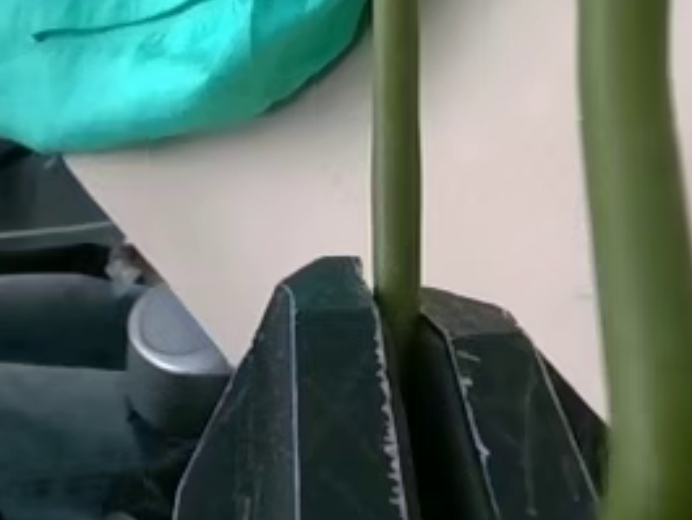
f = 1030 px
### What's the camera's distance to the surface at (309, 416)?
66 mm

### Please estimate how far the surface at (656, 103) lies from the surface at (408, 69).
30 mm

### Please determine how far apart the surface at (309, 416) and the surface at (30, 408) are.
843 mm

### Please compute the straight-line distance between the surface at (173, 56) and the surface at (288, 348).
170 mm

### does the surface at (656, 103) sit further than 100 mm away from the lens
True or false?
False

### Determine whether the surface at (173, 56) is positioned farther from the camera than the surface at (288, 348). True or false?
True

